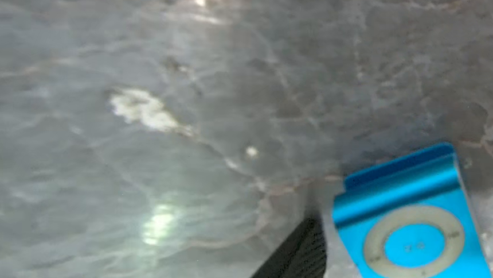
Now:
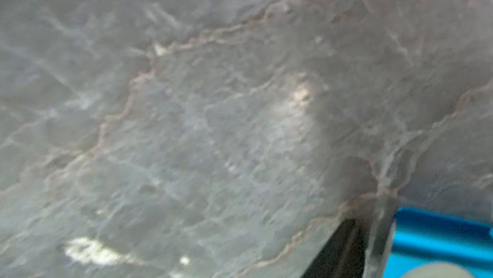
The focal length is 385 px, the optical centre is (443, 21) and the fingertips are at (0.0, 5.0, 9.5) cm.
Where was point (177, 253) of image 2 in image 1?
[248, 141]
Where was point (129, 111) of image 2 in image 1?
out of view
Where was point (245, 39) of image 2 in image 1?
out of view
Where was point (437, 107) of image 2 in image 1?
out of view
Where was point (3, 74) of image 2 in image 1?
out of view
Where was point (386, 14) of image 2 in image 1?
out of view
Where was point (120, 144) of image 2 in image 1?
[256, 4]
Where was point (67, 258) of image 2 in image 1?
[109, 108]
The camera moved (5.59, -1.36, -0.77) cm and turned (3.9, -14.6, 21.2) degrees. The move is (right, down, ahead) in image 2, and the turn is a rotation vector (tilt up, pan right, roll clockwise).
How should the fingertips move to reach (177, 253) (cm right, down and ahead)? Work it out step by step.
In image 1: (248, 141)
Lens distortion: small
Without the rotation = (248, 141) rotated by (-3.9, 14.6, -21.2) degrees = (410, 203)
Parallax in x = 410 - 177 = 233 px
Pixels from centre = 410 - 443 = -33 px
Depth = (focal length * move right - pixels from centre * move ahead) / parallax = (385 * 5.59 - (-33) * (-0.77)) / 233 = (2152.15 - 25.41) / 233 = 2126.74 / 233 = 9.1 cm
Right of the camera ~ -6.3 cm
Down from the camera ~ 5.2 cm
Offset = (right, down, depth) - fingertips = (-6.3, 5.2, 9.1) - (0.0, 5.0, 9.5) = (-6.3, 0.2, -0.4) cm
Would the fingertips close on that exact spot? no
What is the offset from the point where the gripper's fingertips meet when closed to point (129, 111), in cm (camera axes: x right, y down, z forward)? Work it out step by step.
In image 1: out of view, so can't triangulate
Estimated depth ~ 8.0 cm
Right of the camera = (x - centre x) * depth / focal length = (129 - 443) * 8.0 / 385 = -6.5 cm
Down from the camera = (y - centre y) * depth / focal length = (111 - 21) * 8.0 / 385 = 1.9 cm
Offset = (right, down, depth) - fingertips = (-6.5, 1.9, 8.0) - (0.0, 5.0, 9.5) = (-6.5, -3.1, -1.5) cm
Would the fingertips close on that exact spot? no
